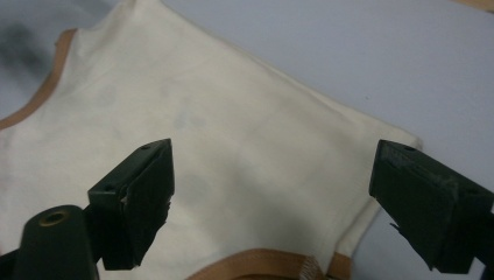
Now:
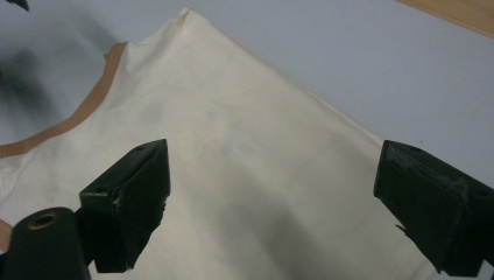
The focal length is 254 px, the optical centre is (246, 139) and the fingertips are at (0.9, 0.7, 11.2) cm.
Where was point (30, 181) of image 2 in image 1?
out of view
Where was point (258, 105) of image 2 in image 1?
[209, 78]
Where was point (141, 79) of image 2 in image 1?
[94, 64]
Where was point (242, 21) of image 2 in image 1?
out of view
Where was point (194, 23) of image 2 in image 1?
[146, 4]
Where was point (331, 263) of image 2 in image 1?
[279, 218]
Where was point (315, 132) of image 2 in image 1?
[264, 98]
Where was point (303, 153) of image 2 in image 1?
[253, 119]
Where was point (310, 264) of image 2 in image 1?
[260, 221]
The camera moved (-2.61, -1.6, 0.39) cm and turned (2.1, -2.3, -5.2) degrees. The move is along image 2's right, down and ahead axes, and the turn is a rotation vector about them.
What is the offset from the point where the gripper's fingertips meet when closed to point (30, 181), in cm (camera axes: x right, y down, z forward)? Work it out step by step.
Same point in image 1: out of view, so can't triangulate
Depth ~ 18.7 cm
Right of the camera ~ -16.1 cm
Down from the camera ~ 3.1 cm
From the fingertips = (right, down, depth) - fingertips = (-16.1, 3.1, 18.7) - (0.9, 0.7, 11.2) = (-17.0, 2.4, 7.5) cm
Between the fingers? no
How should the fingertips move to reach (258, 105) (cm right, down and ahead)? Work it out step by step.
Same point in image 1: (209, 78)
Lens distortion: small
Without the rotation = (209, 78) rotated by (-2.1, 2.3, 5.2) degrees = (225, 85)
Disparity in x = 225 - 258 = -33 px
Pixels from centre = 225 - 246 = -21 px
Depth = (focal length * move right - pixels from centre * move ahead) / disparity = (254 * (-2.61) - (-21) * 0.39) / (-33) = (-662.94 - (-8.19)) / (-33) = -654.75 / (-33) = 19.8 cm
Right of the camera = (x - centre x) * depth / focal length = (258 - 246) * 19.8 / 254 = 0.9 cm
Down from the camera = (y - centre y) * depth / focal length = (105 - 139) * 19.8 / 254 = -2.7 cm
From the fingertips = (right, down, depth) - fingertips = (0.9, -2.7, 19.8) - (0.9, 0.7, 11.2) = (0.0, -3.4, 8.6) cm
Between the fingers? no
